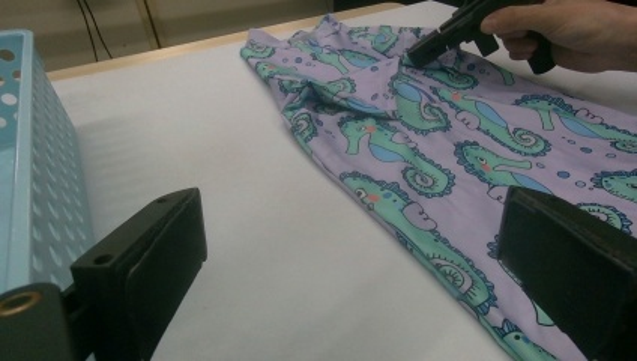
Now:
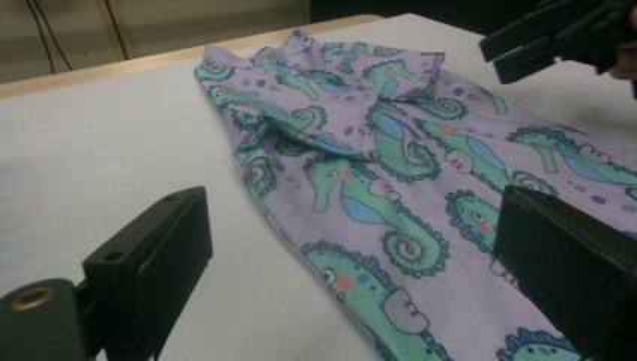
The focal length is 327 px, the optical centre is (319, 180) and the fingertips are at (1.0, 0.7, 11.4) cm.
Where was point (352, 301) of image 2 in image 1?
[379, 208]
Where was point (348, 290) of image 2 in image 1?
[376, 202]
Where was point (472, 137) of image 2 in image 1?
[480, 101]
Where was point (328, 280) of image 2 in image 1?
[360, 196]
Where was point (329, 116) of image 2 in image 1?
[358, 86]
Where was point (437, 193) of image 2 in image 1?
[448, 141]
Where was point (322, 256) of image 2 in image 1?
[355, 181]
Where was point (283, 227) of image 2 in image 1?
[324, 162]
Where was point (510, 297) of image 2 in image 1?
[501, 211]
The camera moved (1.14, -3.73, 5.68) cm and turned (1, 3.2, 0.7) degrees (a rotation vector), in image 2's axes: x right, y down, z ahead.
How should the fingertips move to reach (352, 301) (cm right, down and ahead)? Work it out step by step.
Same point in image 1: (379, 208)
Lens distortion: small
Without the rotation = (379, 208) rotated by (-1, -3.2, -0.7) degrees = (361, 213)
Shift in y = 213 - 301 = -88 px
Pixels from centre = 213 - 180 = 33 px
Depth = (focal length × move down - pixels from centre × move ahead) / shift = (327 × (-3.73) - 33 × 5.68) / (-88) = (-1219.71 - 187.44) / (-88) = -1407.15 / (-88) = 16.0 cm
Right of the camera = (x - centre x) × depth / focal length = (352 - 319) × 16.0 / 327 = 1.6 cm
Down from the camera = (y - centre y) × depth / focal length = (301 - 180) × 16.0 / 327 = 5.9 cm
From the fingertips = (right, down, depth) - fingertips = (1.6, 5.9, 16.0) - (1.0, 0.7, 11.4) = (0.6, 5.2, 4.6) cm
Is that point where the fingertips would close? no
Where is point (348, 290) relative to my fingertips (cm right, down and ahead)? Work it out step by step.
Same point in image 1: (376, 202)
Lens distortion: small
Without the rotation = (376, 202) rotated by (-1, -3.2, -0.7) degrees = (358, 207)
Shift in y = 207 - 290 = -83 px
Pixels from centre = 207 - 180 = 27 px
Depth = (focal length × move down - pixels from centre × move ahead) / shift = (327 × (-3.73) - 27 × 5.68) / (-83) = (-1219.71 - 153.36) / (-83) = -1373.07 / (-83) = 16.5 cm
Right of the camera = (x - centre x) × depth / focal length = (348 - 319) × 16.5 / 327 = 1.5 cm
Down from the camera = (y - centre y) × depth / focal length = (290 - 180) × 16.5 / 327 = 5.6 cm
From the fingertips = (right, down, depth) - fingertips = (1.5, 5.6, 16.5) - (1.0, 0.7, 11.4) = (0.5, 4.9, 5.1) cm
Is that point where the fingertips would close? no
